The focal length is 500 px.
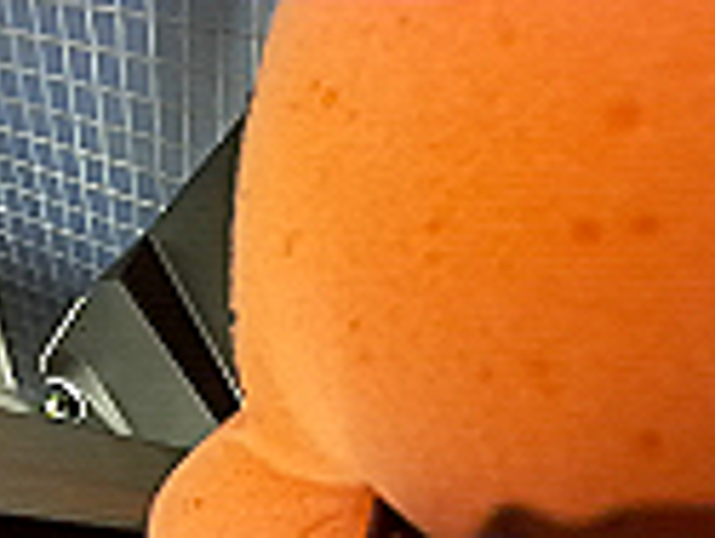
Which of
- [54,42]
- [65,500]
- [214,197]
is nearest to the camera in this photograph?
[65,500]

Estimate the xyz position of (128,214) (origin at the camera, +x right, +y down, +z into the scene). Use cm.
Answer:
(-35.8, -8.5, 77.7)

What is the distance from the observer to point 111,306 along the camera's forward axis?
17.27 inches

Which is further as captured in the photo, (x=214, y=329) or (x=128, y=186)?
(x=128, y=186)

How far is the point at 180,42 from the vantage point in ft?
2.036

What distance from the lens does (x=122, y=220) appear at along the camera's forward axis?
2.581ft

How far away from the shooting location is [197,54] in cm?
61.6

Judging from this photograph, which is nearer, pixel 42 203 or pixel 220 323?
pixel 220 323

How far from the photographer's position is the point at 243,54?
0.591 meters

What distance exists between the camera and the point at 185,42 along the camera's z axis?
2.026 ft

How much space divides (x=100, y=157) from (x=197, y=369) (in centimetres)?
48.1

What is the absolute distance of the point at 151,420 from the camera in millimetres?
470

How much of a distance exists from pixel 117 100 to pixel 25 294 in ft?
1.730

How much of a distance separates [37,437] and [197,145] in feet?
1.722

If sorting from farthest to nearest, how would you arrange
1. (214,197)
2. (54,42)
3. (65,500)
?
(54,42) → (214,197) → (65,500)

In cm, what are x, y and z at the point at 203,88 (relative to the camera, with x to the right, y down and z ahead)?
(-19.6, -22.9, 63.3)

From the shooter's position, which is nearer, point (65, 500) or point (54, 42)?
point (65, 500)

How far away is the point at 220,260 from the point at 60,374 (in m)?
0.230

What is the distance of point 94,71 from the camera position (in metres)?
0.694

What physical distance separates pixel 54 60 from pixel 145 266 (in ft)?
1.566

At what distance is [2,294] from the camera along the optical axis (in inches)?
40.44

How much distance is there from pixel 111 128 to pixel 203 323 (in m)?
0.434

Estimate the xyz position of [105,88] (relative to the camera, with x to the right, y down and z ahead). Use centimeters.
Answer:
(-35.4, -25.3, 69.8)
